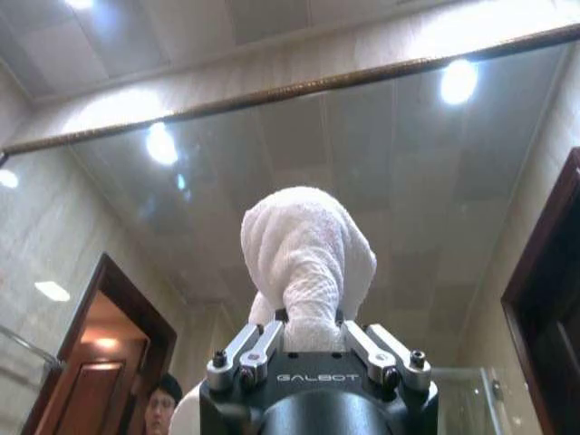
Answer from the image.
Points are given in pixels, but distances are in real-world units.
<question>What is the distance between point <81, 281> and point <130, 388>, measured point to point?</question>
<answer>0.760 metres</answer>
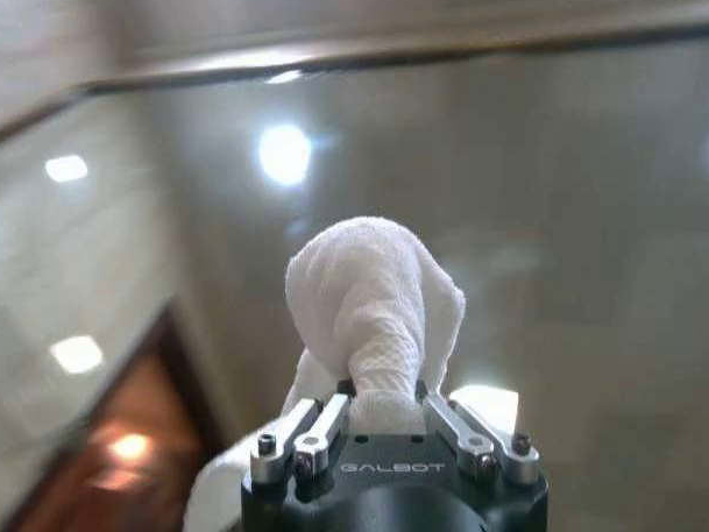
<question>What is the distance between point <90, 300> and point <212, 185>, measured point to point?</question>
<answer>0.487 metres</answer>
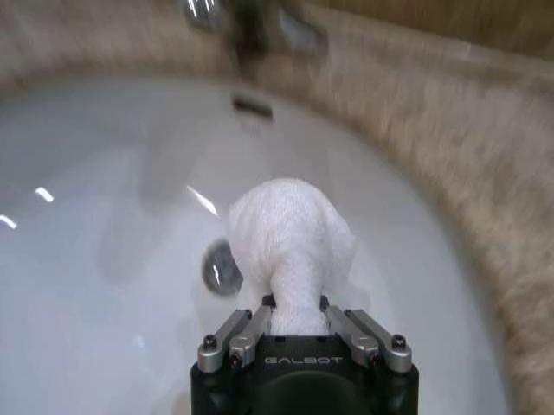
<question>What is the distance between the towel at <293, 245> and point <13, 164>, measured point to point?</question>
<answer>0.263 metres</answer>
